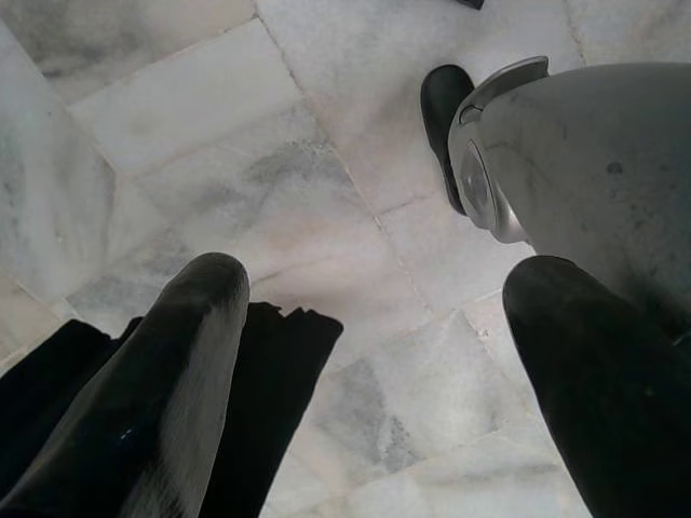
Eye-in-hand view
How far does the camera sit from the spot at column 167, row 359? No need to be exact.

About 6 centimeters.

Find the distance between the spot at column 618, row 187 and the spot at column 350, row 76. No need to be exact.

About 47 centimeters.

Let me check the distance from the spot at column 591, row 482 to the spot at column 380, row 68. No need to be exact.

About 52 centimeters.

What's the spatial distance between the spot at column 258, row 253 and the spot at column 474, row 490? No need to be exact.

About 56 centimeters.

Tell me if the spot at column 350, row 76 is nearer to the camera than 37 centimeters.

No.

Tell me how far into the scene the spot at column 591, row 482 sits, measured from the camera. No need to be exact.

About 7 centimeters.

What margin of depth does the spot at column 474, row 490 have over the spot at column 618, row 187? No need to be exact.

About 65 centimeters.

The spot at column 258, row 253 or the spot at column 380, row 68, which one's closer?

The spot at column 380, row 68.

